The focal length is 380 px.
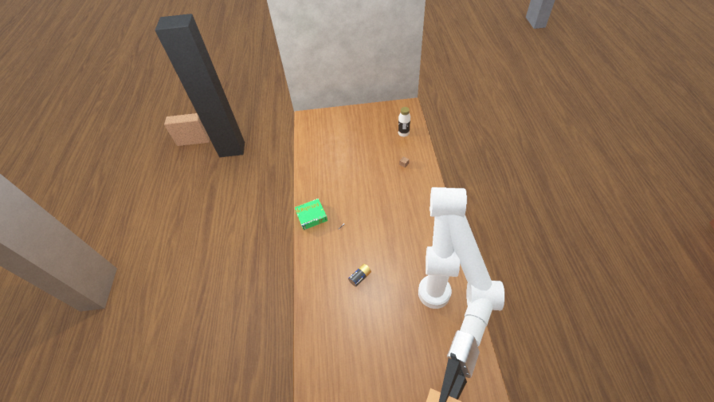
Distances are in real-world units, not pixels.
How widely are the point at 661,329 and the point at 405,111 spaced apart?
1538mm

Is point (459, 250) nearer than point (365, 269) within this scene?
Yes

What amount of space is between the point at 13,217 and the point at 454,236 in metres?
1.668

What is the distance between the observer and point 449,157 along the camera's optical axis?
7.911 ft

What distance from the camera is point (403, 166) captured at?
1334mm

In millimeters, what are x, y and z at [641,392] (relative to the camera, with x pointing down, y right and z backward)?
(789, 1173, -1579)

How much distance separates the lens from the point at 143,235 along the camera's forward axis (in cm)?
219.7

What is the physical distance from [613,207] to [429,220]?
59.27 inches

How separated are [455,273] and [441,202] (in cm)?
17.7

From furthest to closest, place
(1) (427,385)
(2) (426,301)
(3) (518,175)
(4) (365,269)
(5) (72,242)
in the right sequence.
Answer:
1. (3) (518,175)
2. (5) (72,242)
3. (4) (365,269)
4. (2) (426,301)
5. (1) (427,385)

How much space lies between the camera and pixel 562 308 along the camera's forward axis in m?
1.805

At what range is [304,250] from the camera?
1.163 m

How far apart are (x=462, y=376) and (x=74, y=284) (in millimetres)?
1789

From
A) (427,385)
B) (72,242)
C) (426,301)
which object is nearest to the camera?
(427,385)

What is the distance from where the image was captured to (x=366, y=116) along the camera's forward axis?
1.508 m

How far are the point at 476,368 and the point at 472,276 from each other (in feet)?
0.831

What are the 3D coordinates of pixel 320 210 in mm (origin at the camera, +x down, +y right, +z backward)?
(32, -115, -1215)

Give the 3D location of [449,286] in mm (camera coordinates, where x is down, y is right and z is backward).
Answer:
(230, 247, -1030)

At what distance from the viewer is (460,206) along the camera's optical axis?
822mm

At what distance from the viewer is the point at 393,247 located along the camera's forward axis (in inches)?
45.33

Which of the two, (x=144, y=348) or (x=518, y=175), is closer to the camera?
(x=144, y=348)

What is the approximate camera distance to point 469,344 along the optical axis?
0.780m

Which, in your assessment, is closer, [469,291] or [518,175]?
[469,291]
